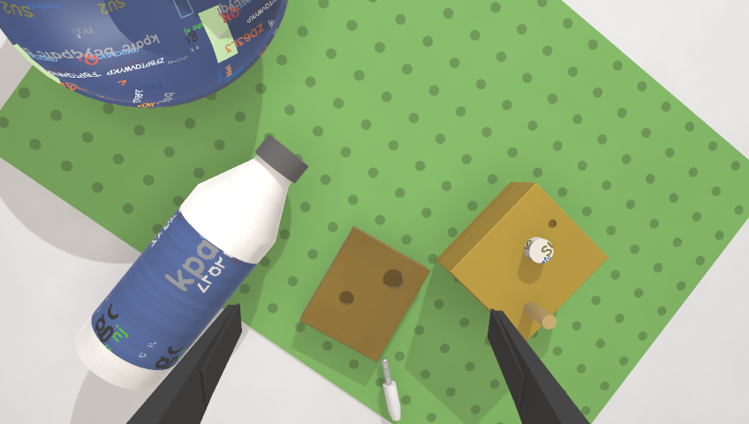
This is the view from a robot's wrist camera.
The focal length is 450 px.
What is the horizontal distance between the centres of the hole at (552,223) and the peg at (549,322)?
5.3 centimetres
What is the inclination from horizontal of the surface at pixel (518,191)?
90°
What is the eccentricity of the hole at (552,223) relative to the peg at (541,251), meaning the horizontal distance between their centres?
1.8 centimetres
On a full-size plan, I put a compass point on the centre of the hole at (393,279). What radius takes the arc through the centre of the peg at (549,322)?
8.2 centimetres
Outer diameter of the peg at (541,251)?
1.5 centimetres
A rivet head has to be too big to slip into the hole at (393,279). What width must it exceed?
1.4 centimetres
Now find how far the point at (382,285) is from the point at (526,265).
9.2 centimetres
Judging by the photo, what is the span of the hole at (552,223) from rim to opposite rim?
0.5 centimetres
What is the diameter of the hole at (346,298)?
1.0 centimetres
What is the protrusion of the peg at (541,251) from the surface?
0.8 centimetres
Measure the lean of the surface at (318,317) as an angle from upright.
90°
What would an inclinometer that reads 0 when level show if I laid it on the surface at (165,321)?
20°
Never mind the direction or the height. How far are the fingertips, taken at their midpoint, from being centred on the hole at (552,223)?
12.1 centimetres
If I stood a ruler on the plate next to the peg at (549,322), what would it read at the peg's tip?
2.6 centimetres
